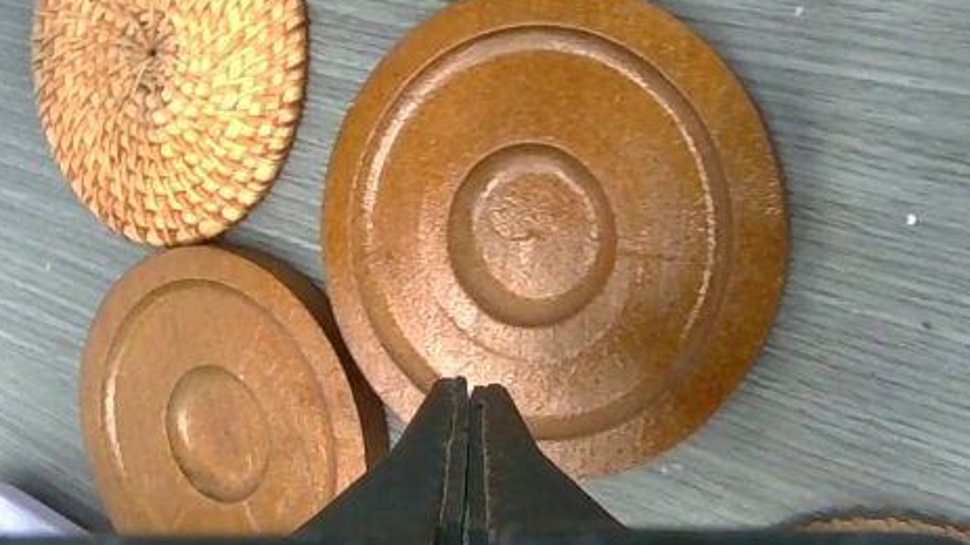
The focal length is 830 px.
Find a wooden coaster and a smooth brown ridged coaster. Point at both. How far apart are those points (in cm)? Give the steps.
Wooden coaster: pixel (556, 221), depth ≈ 18.2 cm
Smooth brown ridged coaster: pixel (229, 420), depth ≈ 23.6 cm
Gap across the image ≈ 10.3 cm
Depth gap = 23.6 - 18.2 = 5.4 cm
Straight-line distance = sqrt(gap across the image^2 + depth gap^2) = sqrt(10.3^2 + 5.4^2) = 11.6 cm
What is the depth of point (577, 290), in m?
0.18
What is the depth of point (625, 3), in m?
0.17
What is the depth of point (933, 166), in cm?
15.4
